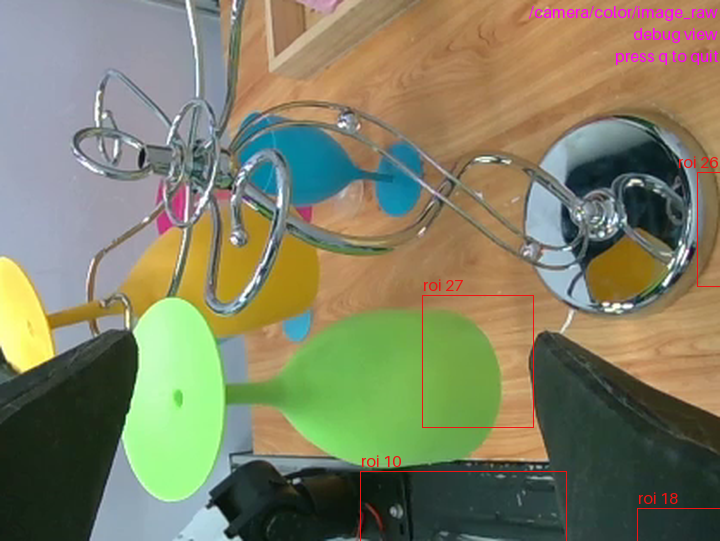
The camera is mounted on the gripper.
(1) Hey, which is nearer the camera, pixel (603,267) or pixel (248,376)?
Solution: pixel (603,267)
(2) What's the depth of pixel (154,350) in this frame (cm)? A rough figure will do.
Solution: about 27 cm
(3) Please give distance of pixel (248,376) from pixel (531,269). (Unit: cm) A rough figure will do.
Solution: about 52 cm
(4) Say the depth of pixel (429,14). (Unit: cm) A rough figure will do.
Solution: about 65 cm
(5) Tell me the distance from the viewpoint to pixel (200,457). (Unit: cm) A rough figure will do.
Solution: about 23 cm
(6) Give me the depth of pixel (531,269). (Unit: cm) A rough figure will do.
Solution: about 54 cm
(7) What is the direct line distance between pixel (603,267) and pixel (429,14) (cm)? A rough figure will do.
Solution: about 33 cm
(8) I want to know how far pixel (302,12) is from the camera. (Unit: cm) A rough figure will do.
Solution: about 82 cm
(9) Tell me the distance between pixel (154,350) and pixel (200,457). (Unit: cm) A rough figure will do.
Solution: about 5 cm
